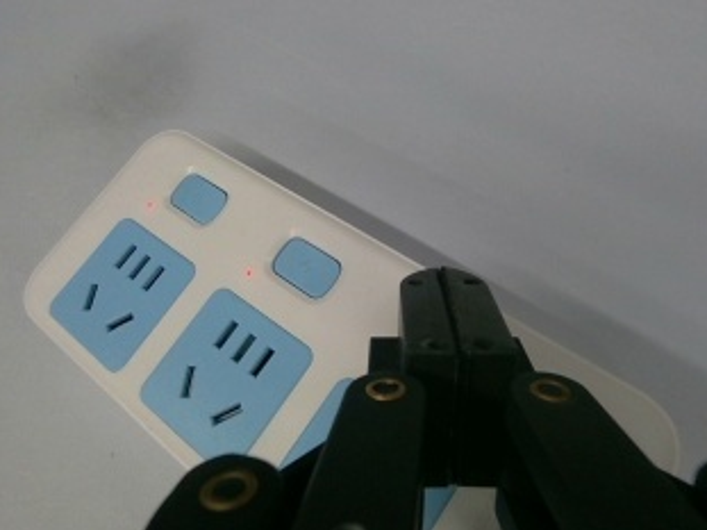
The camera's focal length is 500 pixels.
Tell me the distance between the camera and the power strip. 13 cm
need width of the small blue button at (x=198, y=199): 1 cm
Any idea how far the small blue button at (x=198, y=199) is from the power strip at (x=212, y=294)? 3 cm
